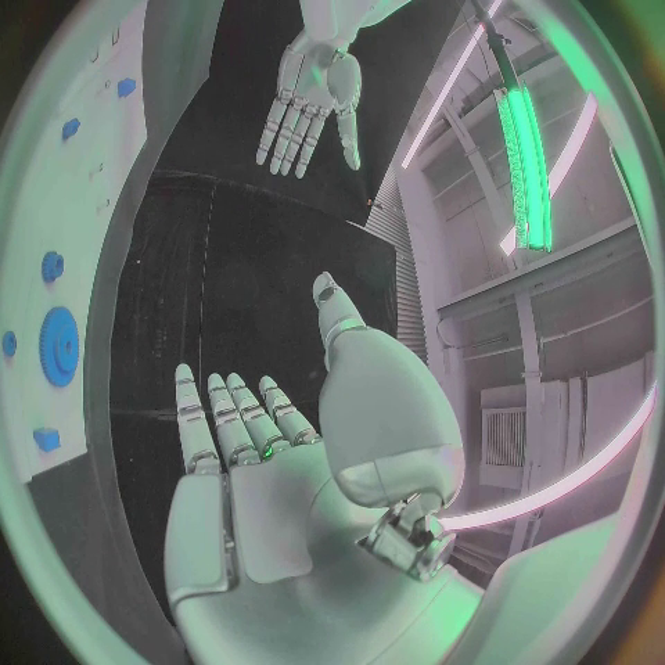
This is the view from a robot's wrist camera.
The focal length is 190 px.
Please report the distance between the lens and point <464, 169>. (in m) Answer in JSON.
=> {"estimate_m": 1.71}
